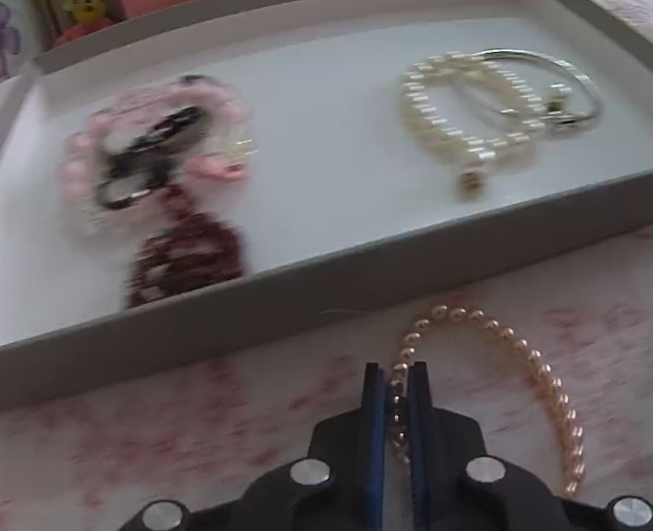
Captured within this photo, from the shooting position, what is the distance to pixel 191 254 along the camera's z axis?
0.507 ft

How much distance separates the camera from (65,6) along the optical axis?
5.248 ft

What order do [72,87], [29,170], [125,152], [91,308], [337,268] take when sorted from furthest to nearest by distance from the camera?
[72,87]
[29,170]
[125,152]
[91,308]
[337,268]

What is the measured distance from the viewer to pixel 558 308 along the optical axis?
0.137m

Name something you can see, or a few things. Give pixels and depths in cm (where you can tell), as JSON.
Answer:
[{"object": "pink pearl bracelet", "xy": [521, 370]}, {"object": "grey tray", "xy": [335, 276], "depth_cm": 12.1}]

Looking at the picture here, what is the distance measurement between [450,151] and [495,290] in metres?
0.065

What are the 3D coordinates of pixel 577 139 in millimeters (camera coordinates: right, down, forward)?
(109, -57, 184)

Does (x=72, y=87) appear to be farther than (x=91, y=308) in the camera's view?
Yes

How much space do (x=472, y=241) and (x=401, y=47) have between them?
162mm

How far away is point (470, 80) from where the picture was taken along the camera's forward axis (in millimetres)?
214

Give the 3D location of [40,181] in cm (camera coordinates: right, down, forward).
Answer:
(-14.6, -4.1, 20.7)

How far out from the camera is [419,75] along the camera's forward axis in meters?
0.210

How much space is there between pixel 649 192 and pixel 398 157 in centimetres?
9.7

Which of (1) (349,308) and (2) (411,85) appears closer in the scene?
(1) (349,308)

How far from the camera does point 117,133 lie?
0.202 metres

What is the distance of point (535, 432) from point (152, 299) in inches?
4.84

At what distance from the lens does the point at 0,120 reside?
0.199 metres

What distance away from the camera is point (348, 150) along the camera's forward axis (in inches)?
7.50
